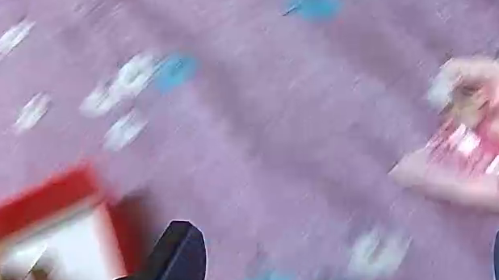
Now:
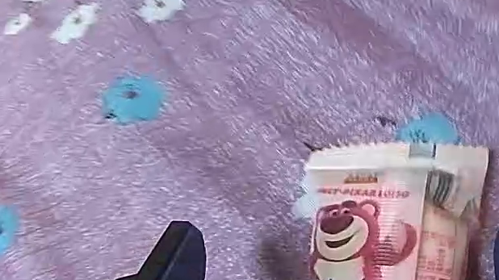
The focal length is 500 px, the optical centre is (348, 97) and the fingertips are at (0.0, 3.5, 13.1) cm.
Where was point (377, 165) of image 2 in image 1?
[494, 70]
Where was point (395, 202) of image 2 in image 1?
out of view
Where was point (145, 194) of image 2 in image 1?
[316, 65]
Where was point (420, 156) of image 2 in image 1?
out of view
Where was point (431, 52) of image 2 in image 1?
out of view
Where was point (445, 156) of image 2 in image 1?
out of view
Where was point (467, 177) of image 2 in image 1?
out of view
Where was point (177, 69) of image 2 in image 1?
out of view
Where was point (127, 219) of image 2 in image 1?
[299, 79]
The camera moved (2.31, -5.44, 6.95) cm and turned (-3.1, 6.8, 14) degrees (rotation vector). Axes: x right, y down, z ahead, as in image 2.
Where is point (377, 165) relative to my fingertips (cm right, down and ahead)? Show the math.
Match in image 1: (494, 70)
Lens distortion: small
Without the rotation = (494, 70) rotated by (3.1, -6.8, -14) degrees = (419, 17)
Disparity in y = 17 - 165 = -148 px
Pixels from centre = 17 - 97 = -80 px
Depth = (focal length × move down - pixels from centre × move ahead) / disparity = (500 × (-5.44) - (-80) × 6.95) / (-148) = (-2720 - (-556)) / (-148) = -2164 / (-148) = 14.6 cm
Right of the camera = (x - centre x) × depth / focal length = (377 - 348) × 14.6 / 500 = 0.8 cm
Down from the camera = (y - centre y) × depth / focal length = (165 - 97) × 14.6 / 500 = 2.0 cm
Offset = (right, down, depth) - fingertips = (0.8, 2.0, 14.6) - (0.0, 3.5, 13.1) = (0.8, -1.5, 1.5) cm
If I closed now, would that point be between the fingertips? no
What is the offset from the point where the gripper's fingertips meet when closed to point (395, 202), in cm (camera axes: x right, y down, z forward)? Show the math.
Match in image 1: out of view, so can't triangulate
Depth ≈ 12.8 cm
Right of the camera = (x - centre x) × depth / focal length = (395 - 348) × 12.8 / 500 = 1.2 cm
Down from the camera = (y - centre y) × depth / focal length = (202 - 97) × 12.8 / 500 = 2.7 cm
Offset = (right, down, depth) - fingertips = (1.2, 2.7, 12.8) - (0.0, 3.5, 13.1) = (1.2, -0.8, -0.3) cm
If I closed now, would that point be between the fingertips? yes
